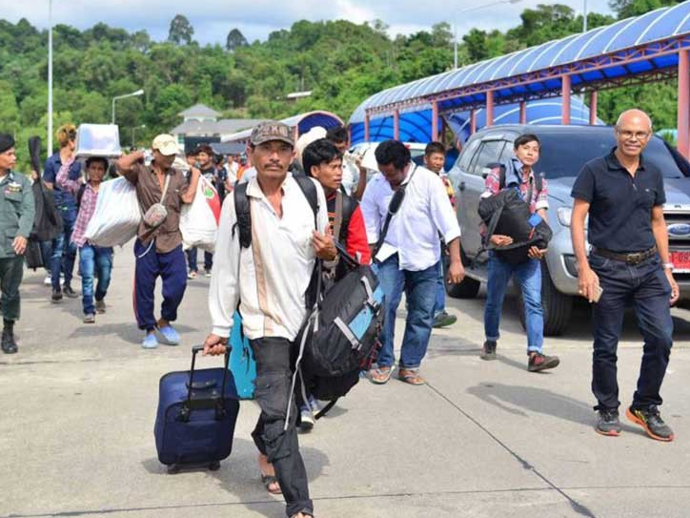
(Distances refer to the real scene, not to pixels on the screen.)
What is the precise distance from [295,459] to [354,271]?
889 mm

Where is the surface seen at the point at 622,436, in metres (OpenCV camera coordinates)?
(1.59, 1.01, 6.11)

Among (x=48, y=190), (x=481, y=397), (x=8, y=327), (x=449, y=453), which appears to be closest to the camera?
(x=449, y=453)

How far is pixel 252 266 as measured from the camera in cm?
468

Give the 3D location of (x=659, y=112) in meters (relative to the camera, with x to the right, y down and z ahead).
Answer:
(15.18, -7.10, 51.66)

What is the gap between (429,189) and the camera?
752 cm

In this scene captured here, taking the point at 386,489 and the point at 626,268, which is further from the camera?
the point at 626,268

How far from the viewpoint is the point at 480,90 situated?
29872 mm

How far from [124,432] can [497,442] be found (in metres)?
2.14

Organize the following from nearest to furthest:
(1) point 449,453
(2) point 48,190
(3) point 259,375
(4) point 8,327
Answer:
(3) point 259,375, (1) point 449,453, (4) point 8,327, (2) point 48,190

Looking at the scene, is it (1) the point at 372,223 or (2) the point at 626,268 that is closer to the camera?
(2) the point at 626,268

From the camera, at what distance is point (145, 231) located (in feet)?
29.3

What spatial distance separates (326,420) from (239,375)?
1.67 meters

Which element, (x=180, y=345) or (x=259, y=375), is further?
(x=180, y=345)

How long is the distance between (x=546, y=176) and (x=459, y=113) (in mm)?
29219

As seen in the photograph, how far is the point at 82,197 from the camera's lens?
1138 centimetres

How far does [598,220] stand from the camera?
6.09 meters

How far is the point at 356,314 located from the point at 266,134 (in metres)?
0.87

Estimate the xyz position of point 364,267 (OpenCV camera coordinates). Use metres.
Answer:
(0.09, 0.04, 4.82)

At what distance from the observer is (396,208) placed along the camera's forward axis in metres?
7.50

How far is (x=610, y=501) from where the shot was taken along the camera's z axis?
4892mm

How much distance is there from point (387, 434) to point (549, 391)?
1648mm

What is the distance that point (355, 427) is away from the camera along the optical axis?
627 centimetres
